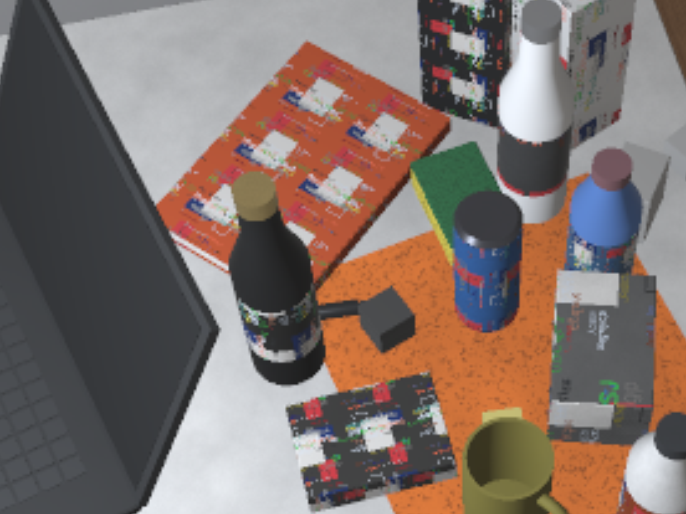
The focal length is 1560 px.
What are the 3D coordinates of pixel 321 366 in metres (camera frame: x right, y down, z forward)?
(-0.017, 0.088, 1.272)

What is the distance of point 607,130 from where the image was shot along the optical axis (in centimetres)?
138.1

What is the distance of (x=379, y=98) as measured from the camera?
4.575 feet

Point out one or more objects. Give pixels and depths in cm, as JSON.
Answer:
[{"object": "bottle", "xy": [662, 492], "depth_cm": 104.6}, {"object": "can", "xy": [488, 259], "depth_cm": 118.0}, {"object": "box", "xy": [587, 18], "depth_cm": 123.0}, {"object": "book", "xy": [314, 157], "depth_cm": 136.4}]

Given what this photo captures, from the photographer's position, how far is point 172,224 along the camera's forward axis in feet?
4.39

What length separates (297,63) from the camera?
142.1 cm

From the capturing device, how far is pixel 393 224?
1.34m

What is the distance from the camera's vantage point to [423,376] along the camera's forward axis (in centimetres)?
122.8

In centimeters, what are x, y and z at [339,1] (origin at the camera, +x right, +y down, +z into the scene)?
(-0.2, -23.5, 147.9)

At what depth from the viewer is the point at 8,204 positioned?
133.8cm

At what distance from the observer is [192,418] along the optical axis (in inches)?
49.45
